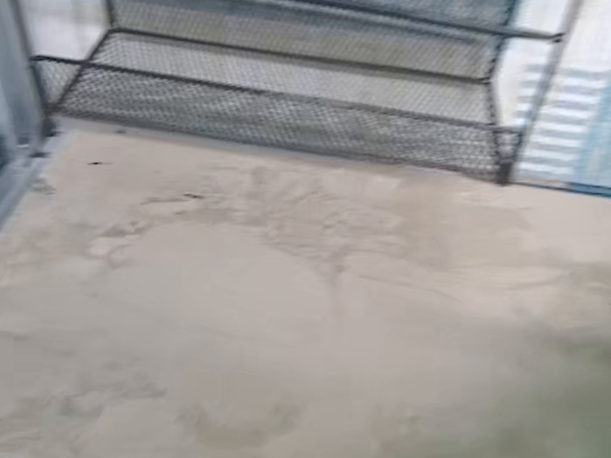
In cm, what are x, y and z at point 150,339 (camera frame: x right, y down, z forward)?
(-9.7, 6.4, 38.1)

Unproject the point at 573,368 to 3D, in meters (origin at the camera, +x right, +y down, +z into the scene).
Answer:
(0.174, 0.083, 0.381)

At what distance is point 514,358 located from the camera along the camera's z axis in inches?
15.13

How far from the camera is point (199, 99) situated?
0.514m

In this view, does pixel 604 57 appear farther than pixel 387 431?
Yes

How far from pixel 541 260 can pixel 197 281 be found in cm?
25.7

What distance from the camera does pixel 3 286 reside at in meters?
0.404

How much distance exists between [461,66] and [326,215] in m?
0.161

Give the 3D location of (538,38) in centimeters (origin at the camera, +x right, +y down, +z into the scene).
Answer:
(18.6, -14.4, 45.5)

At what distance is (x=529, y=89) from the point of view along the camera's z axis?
1.611 feet

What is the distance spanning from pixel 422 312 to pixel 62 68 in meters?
0.357

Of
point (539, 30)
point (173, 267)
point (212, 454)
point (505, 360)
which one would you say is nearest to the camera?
point (212, 454)

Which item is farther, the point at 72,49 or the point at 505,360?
the point at 72,49

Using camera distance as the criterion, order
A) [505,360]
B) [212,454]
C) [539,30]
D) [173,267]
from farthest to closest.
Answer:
1. [539,30]
2. [173,267]
3. [505,360]
4. [212,454]

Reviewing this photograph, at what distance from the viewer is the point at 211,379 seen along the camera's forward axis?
364 mm

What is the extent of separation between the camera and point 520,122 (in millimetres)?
510

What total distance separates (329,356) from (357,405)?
1.40 inches

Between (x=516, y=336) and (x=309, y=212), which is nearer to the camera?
(x=516, y=336)

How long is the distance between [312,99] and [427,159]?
115mm

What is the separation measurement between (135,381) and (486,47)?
350 millimetres

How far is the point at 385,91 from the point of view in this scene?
49.1 centimetres

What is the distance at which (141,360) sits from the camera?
0.371m

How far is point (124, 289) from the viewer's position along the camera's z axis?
0.407 meters
